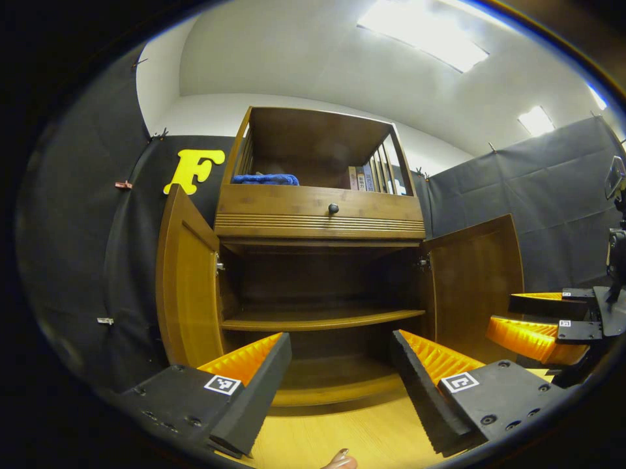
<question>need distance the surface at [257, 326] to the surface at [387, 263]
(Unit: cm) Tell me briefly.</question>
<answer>Roughly 52.1 centimetres.</answer>
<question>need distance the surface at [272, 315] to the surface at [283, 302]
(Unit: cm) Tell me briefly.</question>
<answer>Roughly 19.3 centimetres.</answer>
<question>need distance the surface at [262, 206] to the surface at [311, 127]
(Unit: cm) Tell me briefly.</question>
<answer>Roughly 53.8 centimetres.</answer>
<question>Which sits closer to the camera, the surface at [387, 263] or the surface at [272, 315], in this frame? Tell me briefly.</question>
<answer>The surface at [272, 315], it seems.</answer>
